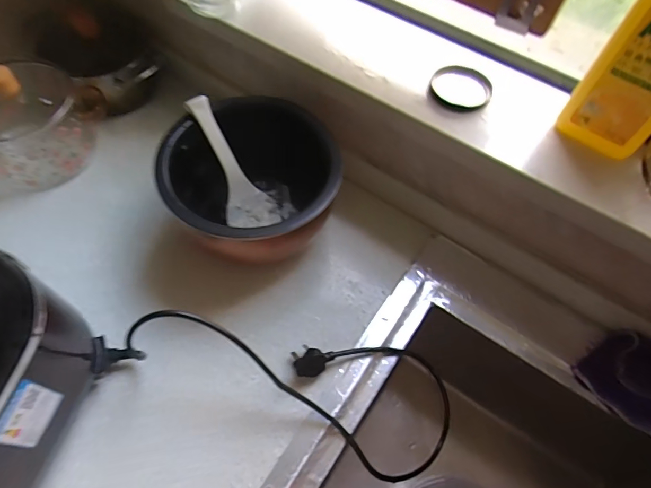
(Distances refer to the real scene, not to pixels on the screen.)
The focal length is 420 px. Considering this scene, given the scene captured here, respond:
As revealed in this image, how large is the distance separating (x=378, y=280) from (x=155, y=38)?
1.609ft

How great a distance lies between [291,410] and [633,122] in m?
0.46

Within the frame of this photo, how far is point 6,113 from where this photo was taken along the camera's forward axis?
60.0 centimetres

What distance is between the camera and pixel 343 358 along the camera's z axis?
499 mm

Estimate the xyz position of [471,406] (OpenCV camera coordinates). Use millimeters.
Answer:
(231, 258, 670)

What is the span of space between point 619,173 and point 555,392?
0.28m

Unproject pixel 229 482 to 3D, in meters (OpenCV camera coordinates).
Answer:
(-0.097, 0.241, 0.427)

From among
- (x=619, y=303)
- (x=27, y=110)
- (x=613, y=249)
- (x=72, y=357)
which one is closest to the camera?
(x=72, y=357)

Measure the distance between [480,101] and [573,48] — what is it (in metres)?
0.12

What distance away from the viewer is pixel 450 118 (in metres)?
0.48

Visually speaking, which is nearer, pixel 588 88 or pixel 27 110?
pixel 588 88

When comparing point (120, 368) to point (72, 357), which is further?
point (120, 368)

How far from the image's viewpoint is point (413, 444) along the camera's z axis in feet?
2.12

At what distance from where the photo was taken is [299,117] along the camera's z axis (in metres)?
0.52

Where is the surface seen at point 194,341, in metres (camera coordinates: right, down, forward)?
(-0.151, 0.113, 0.488)

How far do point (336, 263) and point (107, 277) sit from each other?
0.30 metres

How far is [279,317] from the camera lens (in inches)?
20.47

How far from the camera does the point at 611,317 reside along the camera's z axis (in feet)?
1.73

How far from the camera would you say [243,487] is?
0.42 metres

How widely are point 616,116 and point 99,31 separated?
68.8 cm

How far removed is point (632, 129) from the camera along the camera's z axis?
428 millimetres

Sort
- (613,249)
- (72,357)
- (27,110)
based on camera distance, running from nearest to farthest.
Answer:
(72,357)
(613,249)
(27,110)

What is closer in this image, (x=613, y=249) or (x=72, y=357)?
(x=72, y=357)
